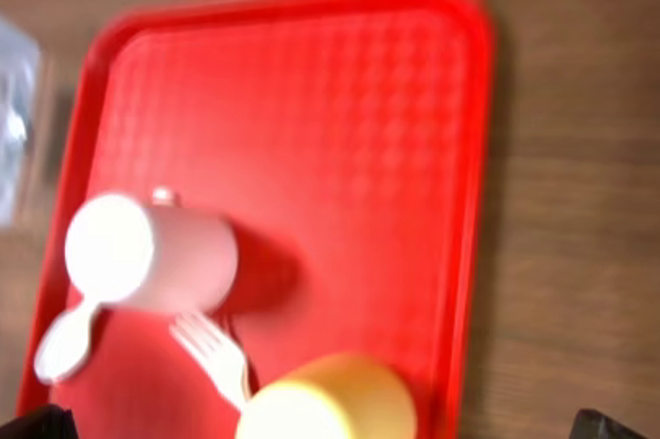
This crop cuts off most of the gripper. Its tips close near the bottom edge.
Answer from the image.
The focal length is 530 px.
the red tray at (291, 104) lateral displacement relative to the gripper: 19 mm left.
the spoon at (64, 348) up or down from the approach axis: Down.
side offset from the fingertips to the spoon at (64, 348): 181 mm left.
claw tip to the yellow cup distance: 128 mm.
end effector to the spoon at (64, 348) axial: 234 mm.
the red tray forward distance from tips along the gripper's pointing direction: 280 mm.
